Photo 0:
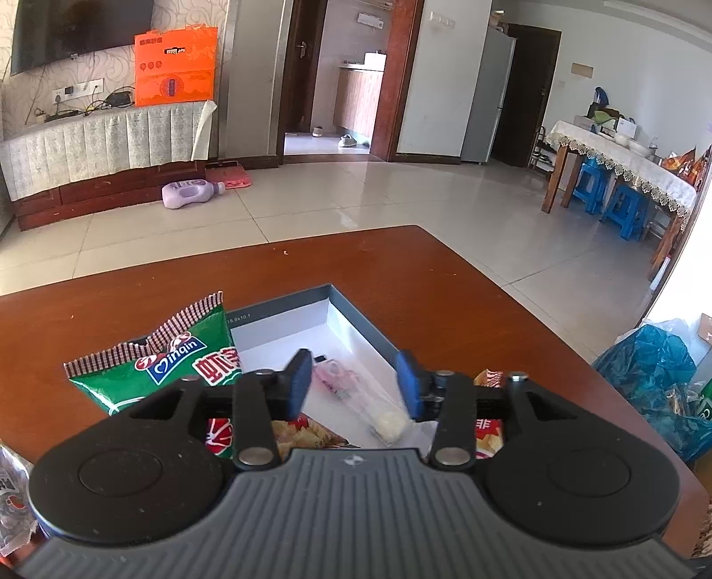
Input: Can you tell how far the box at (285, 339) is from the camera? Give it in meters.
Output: 0.26
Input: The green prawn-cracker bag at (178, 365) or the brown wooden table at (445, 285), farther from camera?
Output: brown wooden table
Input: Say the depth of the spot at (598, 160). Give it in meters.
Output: 1.88
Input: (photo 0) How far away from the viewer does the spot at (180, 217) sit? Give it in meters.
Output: 1.37
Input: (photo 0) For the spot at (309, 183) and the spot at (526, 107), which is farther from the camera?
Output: spot at (526, 107)
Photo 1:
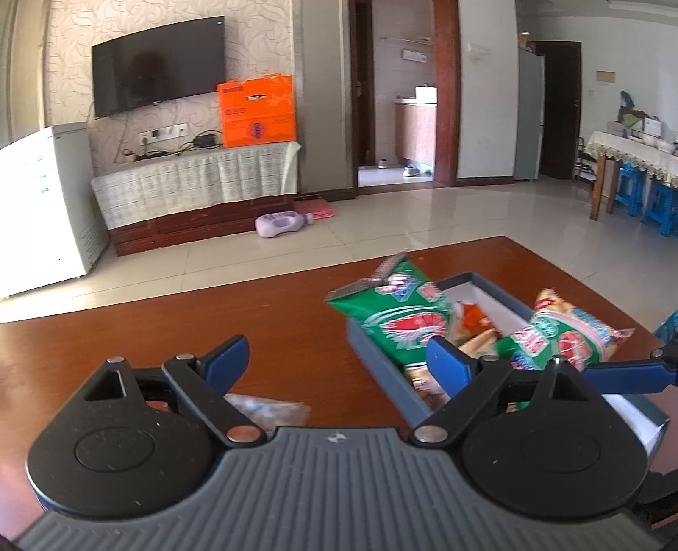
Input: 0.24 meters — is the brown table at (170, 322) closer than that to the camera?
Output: no
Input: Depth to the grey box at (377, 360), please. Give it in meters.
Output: 0.26
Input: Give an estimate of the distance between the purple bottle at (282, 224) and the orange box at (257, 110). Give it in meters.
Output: 0.65
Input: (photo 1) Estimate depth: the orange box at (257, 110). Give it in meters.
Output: 1.53
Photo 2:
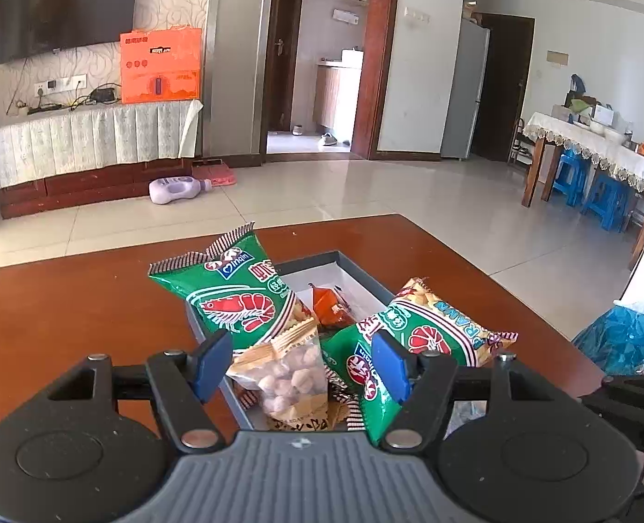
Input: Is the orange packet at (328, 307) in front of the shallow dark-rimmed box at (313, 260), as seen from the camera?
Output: yes
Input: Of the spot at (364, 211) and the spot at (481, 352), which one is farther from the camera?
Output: spot at (364, 211)
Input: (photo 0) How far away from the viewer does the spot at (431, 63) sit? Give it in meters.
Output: 2.30
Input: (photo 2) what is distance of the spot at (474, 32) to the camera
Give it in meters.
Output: 2.65
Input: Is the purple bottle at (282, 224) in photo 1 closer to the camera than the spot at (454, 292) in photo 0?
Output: no
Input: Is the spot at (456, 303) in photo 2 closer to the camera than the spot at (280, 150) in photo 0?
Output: yes
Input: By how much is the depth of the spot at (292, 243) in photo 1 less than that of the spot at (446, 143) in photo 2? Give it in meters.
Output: 1.51
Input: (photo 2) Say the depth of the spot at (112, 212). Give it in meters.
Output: 1.46
